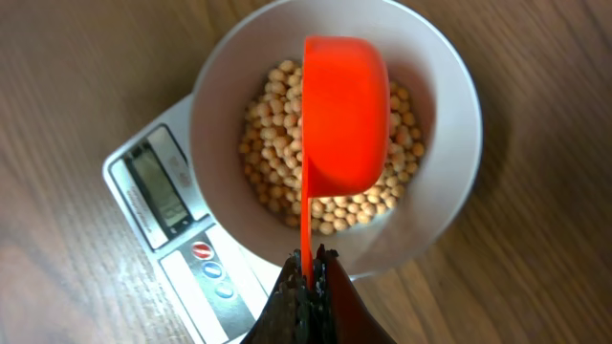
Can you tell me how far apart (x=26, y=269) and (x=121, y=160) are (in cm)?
11.9

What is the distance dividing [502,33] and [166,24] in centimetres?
23.0

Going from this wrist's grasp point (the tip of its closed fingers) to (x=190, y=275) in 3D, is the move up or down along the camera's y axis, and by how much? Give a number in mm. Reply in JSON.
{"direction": "down", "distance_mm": 33}

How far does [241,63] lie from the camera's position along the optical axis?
0.143 metres

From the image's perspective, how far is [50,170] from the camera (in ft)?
0.756

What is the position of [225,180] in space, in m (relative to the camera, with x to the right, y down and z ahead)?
(-0.037, 0.005, 0.146)

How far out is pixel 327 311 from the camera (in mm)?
64

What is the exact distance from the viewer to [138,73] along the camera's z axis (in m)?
0.225

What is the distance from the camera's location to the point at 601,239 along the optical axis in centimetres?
18.8

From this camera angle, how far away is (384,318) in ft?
0.654

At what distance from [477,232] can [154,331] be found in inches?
8.99

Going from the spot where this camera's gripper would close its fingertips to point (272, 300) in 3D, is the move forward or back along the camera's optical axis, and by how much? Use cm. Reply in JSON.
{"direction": "back", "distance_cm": 2.2}

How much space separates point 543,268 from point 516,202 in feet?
0.144

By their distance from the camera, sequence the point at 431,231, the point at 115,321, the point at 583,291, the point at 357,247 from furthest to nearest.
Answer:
the point at 115,321 → the point at 583,291 → the point at 357,247 → the point at 431,231

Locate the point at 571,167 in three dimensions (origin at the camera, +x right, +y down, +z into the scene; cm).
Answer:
(16.7, -0.2, 19.1)

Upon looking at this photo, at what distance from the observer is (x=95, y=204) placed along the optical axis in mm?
225

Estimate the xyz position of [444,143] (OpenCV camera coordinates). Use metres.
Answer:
(0.061, -0.011, 0.134)

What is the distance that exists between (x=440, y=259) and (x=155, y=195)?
18.9 cm

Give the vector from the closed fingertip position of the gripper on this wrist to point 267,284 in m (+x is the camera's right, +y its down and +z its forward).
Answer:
(-0.022, 0.035, 0.094)

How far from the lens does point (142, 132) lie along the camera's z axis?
0.669ft

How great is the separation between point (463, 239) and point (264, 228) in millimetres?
131

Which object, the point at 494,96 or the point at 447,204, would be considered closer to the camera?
the point at 447,204

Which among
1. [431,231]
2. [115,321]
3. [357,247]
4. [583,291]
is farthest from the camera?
[115,321]

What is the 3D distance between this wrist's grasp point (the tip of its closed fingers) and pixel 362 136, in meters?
0.049

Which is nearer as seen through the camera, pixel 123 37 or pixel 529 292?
pixel 529 292

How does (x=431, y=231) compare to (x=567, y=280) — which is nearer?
(x=431, y=231)

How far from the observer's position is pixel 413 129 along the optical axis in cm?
15.6
